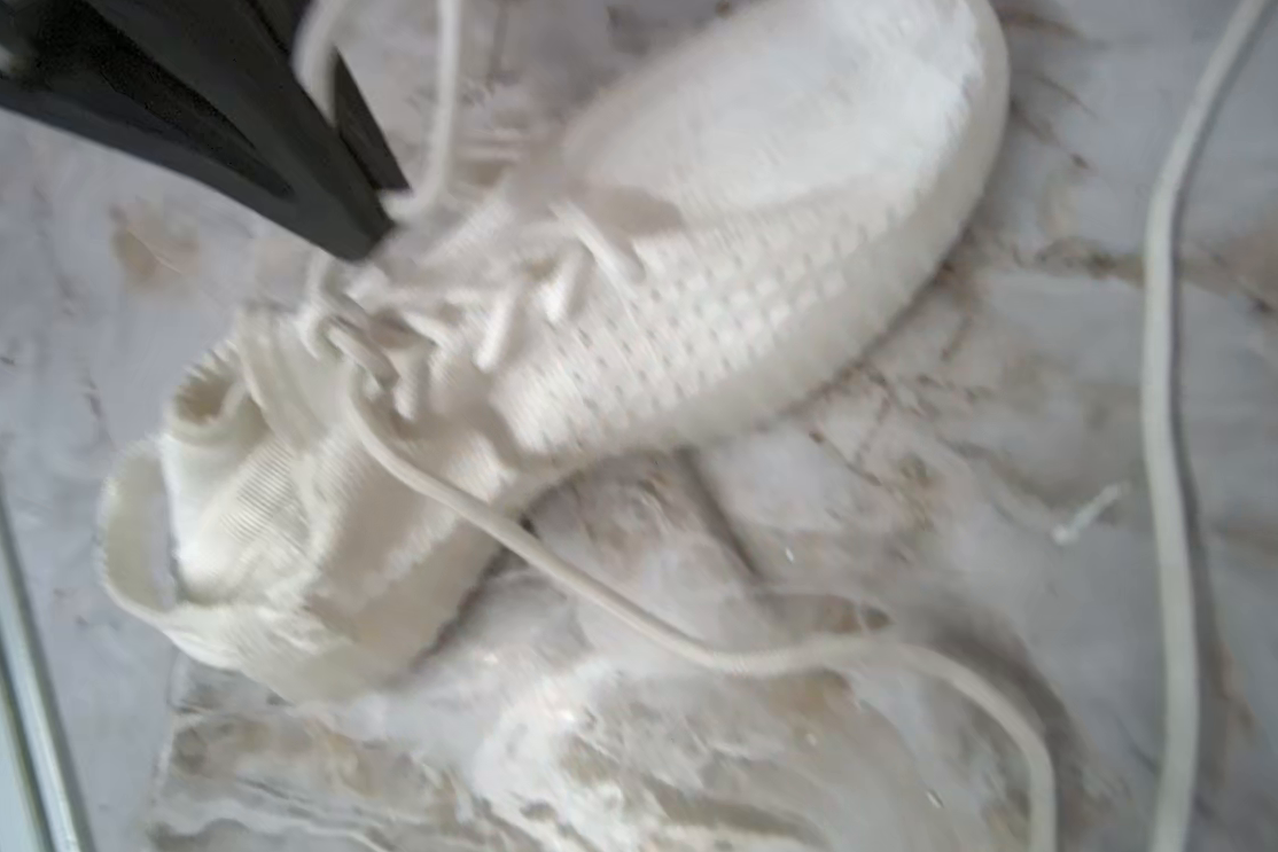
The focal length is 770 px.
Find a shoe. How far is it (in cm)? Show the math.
Location: (682, 264)
Edge pixels: (139, 616), (1000, 31)
Size in pixels = √((1000 − 139)² + (616 − 31)²) = 1041 px
Physical size ≈ 22.4 cm
Distance from the camera = focal length × physical size ÷ size in pixels = 770 × 22.4 ÷ 1041 = 16.6 cm
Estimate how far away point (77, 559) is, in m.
0.285
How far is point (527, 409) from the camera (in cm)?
17.2
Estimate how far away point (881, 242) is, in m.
0.162
